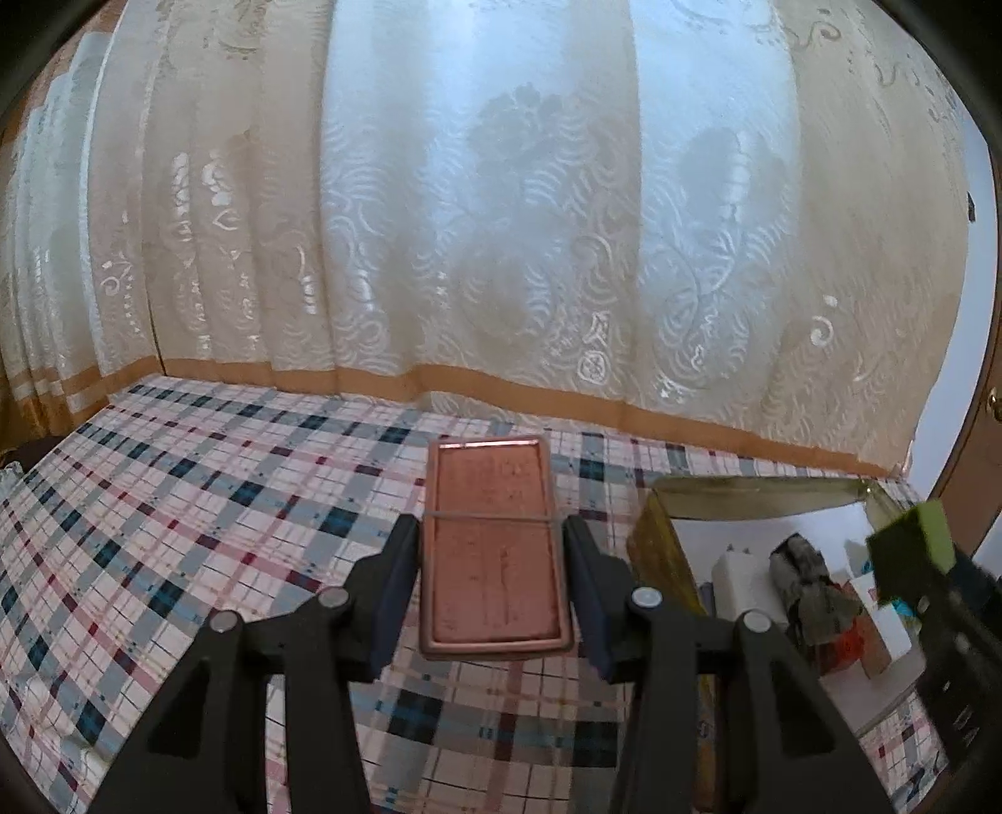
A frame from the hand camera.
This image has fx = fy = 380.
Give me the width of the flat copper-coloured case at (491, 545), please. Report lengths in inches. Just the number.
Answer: 1.6
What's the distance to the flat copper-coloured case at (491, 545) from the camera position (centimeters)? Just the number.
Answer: 10.6
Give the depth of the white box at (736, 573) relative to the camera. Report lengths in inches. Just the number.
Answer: 6.2
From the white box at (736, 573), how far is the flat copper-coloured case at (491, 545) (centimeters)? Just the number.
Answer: 14.2
